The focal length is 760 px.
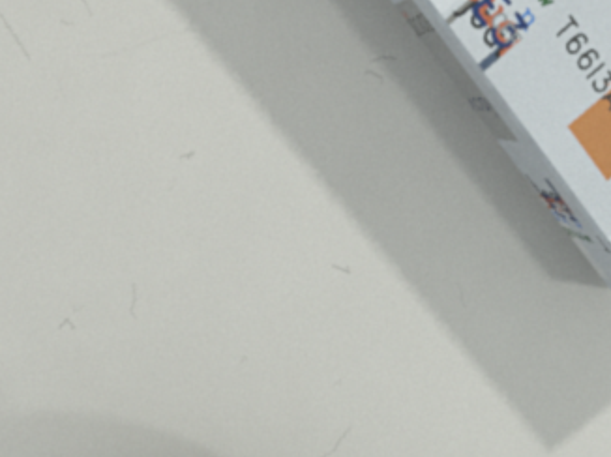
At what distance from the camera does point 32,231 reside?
0.540 ft

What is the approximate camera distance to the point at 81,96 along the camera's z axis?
0.531 feet

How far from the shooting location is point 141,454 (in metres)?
0.175

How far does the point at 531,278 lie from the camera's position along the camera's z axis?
17.9 cm

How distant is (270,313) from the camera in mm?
173

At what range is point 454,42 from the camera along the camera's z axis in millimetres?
149

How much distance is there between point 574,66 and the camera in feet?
0.497
